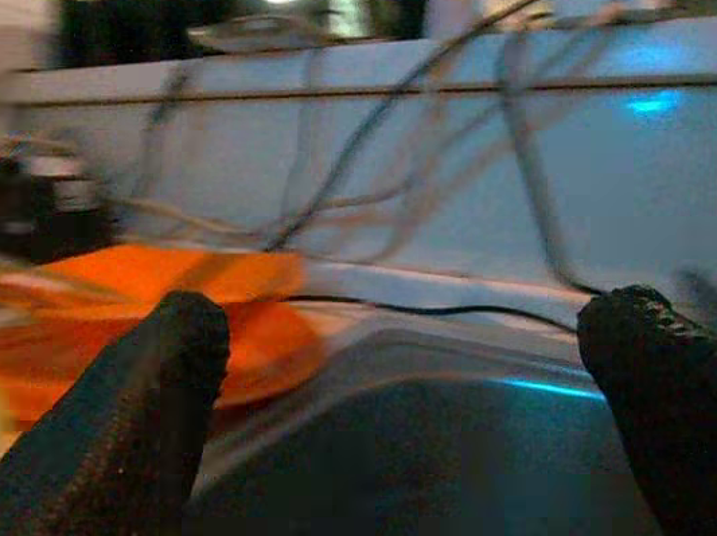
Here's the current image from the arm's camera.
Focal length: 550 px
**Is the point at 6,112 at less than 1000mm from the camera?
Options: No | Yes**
Yes

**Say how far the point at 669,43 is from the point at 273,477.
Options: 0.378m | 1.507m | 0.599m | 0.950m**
0.378m

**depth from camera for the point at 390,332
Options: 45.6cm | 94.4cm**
45.6cm

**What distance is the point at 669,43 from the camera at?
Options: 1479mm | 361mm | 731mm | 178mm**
361mm

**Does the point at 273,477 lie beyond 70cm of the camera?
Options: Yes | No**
No

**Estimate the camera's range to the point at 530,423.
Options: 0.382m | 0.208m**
0.382m

